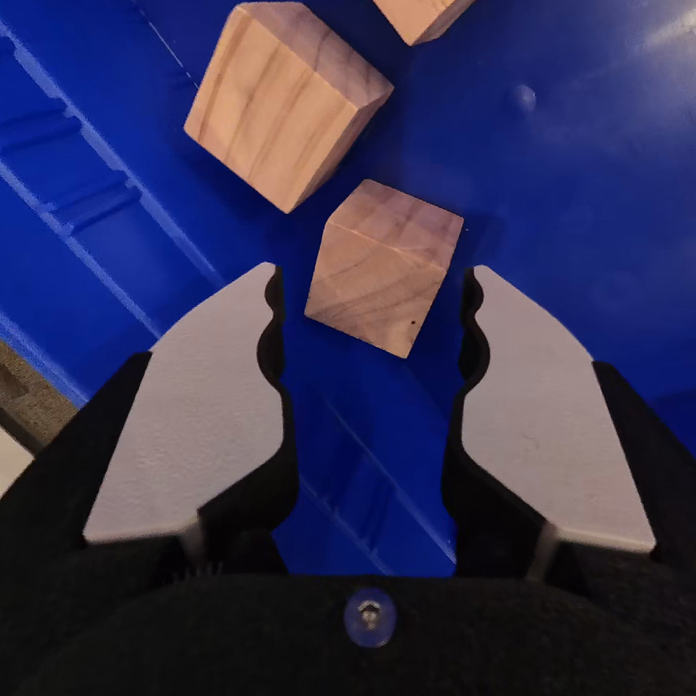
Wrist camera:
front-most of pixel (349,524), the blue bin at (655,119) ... The blue bin at (655,119).
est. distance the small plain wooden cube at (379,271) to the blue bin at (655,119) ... 91mm.
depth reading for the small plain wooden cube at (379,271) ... 135mm.
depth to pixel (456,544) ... 202mm.
